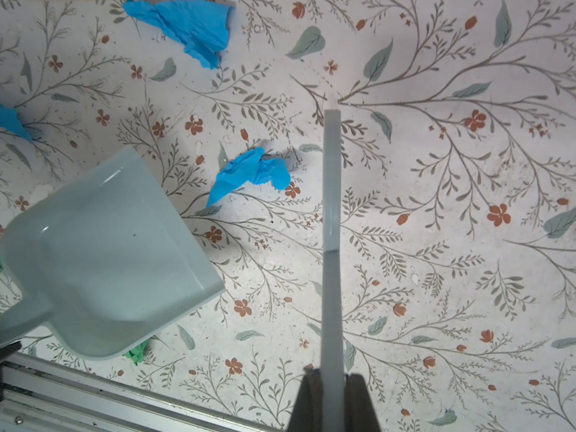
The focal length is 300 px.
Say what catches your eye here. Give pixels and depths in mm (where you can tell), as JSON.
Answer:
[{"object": "thin pale blade", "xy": [331, 193]}, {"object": "dustpan", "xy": [104, 248], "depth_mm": 272}]

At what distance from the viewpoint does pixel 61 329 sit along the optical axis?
255 mm

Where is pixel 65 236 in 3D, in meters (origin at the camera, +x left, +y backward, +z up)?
(0.174, -0.271, -0.016)

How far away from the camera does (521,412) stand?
0.24m

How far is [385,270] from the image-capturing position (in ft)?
0.86

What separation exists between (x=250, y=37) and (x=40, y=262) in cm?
23.7

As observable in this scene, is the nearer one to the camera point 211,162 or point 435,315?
point 435,315

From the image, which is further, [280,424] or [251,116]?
[280,424]

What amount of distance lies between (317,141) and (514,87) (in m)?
0.16

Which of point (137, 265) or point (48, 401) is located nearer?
point (137, 265)

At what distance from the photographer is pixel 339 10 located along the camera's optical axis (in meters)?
0.24

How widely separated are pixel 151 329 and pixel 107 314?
4.2 cm

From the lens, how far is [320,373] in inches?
3.42

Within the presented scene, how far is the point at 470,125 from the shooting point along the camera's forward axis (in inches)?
8.80

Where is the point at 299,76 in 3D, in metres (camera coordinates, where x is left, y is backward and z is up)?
(-0.012, -0.258, 0.111)

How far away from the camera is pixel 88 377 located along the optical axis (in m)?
0.38

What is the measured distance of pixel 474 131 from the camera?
22.3 cm

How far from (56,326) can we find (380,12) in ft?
1.10
